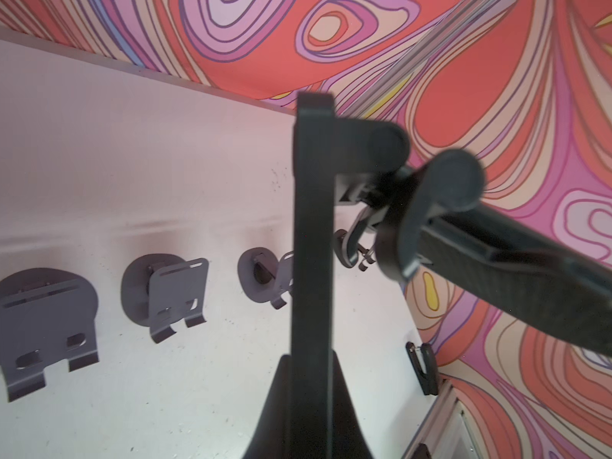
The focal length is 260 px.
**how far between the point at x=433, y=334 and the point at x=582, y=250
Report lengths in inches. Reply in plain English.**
roughly 13.7 inches

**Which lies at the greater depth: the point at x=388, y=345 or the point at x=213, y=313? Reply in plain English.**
I'd go with the point at x=388, y=345.

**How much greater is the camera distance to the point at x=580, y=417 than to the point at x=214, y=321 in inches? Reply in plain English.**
My estimate is 7.2 inches.

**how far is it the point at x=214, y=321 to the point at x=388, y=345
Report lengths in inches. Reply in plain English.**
It's about 15.6 inches.

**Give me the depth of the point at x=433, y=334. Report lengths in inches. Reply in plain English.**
It's 27.4 inches away.

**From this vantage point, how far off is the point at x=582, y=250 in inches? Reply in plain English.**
Its depth is about 19.5 inches.

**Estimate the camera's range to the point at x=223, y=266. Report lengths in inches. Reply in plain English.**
14.8 inches from the camera.

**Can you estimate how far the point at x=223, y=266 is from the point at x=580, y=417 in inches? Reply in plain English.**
28.7 inches

